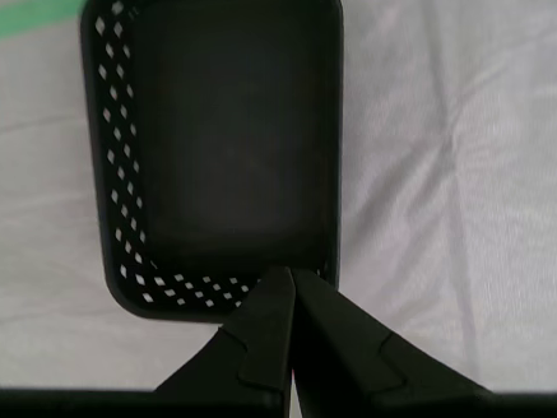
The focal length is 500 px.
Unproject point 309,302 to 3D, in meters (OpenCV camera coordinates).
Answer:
(0.005, 0.016, 0.087)

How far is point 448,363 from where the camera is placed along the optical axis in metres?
0.347

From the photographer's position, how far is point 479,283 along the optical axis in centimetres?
32.8

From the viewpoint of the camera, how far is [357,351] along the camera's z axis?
6.9 cm

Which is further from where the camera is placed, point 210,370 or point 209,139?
point 209,139

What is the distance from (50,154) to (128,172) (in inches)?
2.73

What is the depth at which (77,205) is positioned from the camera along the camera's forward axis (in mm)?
341

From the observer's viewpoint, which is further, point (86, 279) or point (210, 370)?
point (86, 279)

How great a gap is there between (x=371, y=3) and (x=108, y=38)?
152 millimetres

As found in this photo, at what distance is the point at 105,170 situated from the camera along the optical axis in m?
0.277

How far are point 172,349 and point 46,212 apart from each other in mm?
137

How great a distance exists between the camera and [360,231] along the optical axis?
326mm

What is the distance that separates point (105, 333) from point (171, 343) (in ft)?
0.173

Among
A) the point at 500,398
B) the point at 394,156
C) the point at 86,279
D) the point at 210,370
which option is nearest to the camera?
the point at 500,398

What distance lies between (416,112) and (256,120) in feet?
0.317

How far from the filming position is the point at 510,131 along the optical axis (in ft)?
0.976

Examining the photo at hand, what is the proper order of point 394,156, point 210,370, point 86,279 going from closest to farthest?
point 210,370, point 394,156, point 86,279

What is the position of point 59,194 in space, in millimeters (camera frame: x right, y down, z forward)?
(-155, -10, 340)

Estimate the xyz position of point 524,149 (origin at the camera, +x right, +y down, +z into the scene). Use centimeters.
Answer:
(14.5, -3.5, 30.0)

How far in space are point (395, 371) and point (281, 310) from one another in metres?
0.024

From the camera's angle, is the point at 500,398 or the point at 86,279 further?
the point at 86,279

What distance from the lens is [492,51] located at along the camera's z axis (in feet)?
0.937

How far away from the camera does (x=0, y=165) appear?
33.6cm
